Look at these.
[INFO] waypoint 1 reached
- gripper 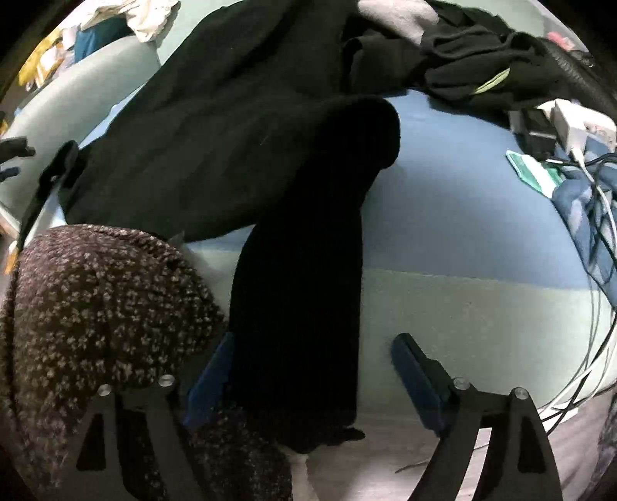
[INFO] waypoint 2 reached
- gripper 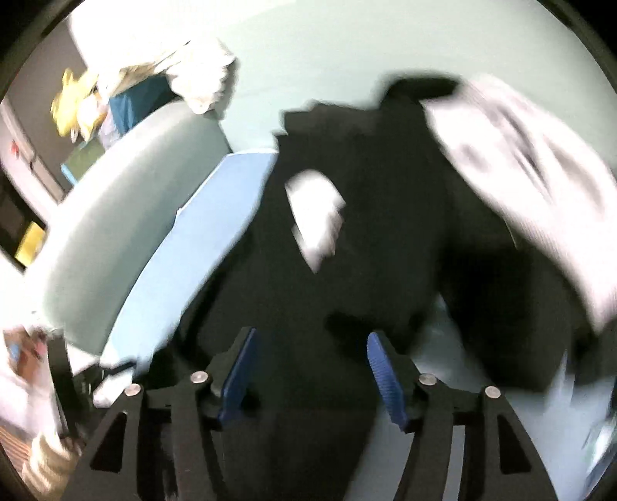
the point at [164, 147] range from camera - 381 mm.
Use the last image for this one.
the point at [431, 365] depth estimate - 201 mm.
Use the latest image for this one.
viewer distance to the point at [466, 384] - 179 mm.
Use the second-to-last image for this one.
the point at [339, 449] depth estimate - 102 mm.
